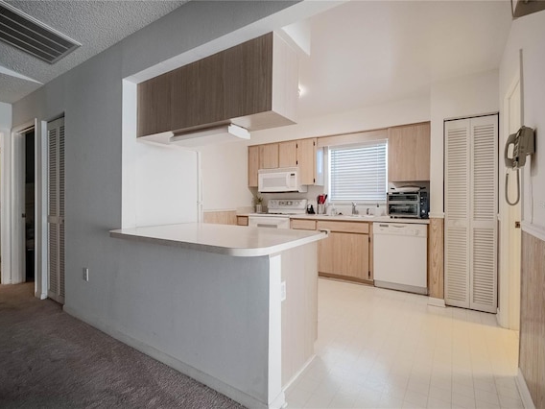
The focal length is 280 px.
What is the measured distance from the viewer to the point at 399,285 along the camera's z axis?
11.9 ft

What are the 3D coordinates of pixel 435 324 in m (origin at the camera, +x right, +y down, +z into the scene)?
(1.52, 1.13, 2.63)

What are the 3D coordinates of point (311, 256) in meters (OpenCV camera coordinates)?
(0.27, 0.37, 1.95)

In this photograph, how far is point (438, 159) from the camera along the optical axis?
3.16m

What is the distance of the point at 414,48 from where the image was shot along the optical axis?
2.51m

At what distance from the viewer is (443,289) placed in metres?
3.15

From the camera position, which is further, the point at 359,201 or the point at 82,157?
the point at 359,201

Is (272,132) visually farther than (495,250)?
Yes

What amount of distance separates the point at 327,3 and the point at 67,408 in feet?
8.24

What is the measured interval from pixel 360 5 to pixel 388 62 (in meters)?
1.00

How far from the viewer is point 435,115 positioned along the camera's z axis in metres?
3.18

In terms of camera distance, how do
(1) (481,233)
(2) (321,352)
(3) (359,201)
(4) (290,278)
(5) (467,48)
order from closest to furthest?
1. (4) (290,278)
2. (2) (321,352)
3. (5) (467,48)
4. (1) (481,233)
5. (3) (359,201)

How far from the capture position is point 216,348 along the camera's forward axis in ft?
5.40

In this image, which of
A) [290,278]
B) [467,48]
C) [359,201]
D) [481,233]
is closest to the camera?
[290,278]

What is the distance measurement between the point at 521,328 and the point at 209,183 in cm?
391

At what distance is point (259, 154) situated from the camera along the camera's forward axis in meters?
5.18

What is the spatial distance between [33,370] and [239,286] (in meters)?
1.57

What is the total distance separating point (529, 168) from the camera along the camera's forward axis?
5.33ft

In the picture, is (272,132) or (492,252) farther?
(272,132)

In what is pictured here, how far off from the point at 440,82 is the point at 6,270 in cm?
591

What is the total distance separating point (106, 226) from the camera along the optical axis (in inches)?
90.3

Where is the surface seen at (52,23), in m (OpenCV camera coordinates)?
(-1.60, -1.31, 1.98)

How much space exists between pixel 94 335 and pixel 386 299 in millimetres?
3016
